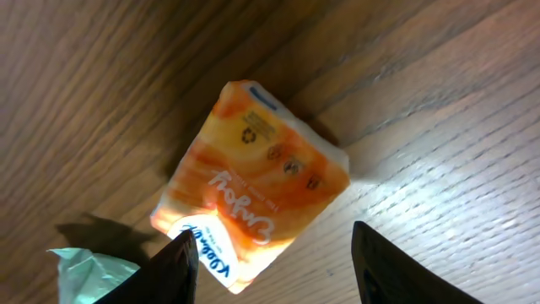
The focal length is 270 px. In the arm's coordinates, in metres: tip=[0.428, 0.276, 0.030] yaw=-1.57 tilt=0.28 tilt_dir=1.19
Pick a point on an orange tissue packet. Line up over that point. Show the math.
Orange tissue packet: at (252, 182)
Going straight down, the gripper lands at: (268, 246)
Gap right in the image ≈ -0.007 m
Gap up in the image ≈ 0.023 m
Image right, in the arm's axes = (cos(yaw), sin(yaw)) = (cos(-1.57), sin(-1.57)) = (0.001, -1.000)
Image up, in the arm's axes = (-sin(yaw), cos(yaw)) = (1.000, 0.001)
Move = gap right * image right + gap up * image up = -0.007 * (0.001, -1.000) + 0.023 * (1.000, 0.001) = (0.023, 0.007) m
Target = tip + move = (0.428, 0.276) + (0.023, 0.007) = (0.451, 0.283) m
Distance to move = sqrt(0.023^2 + 0.007^2) = 0.024 m
Lined up already (within 0.02 m)? 0.024 >= 0.02, so no
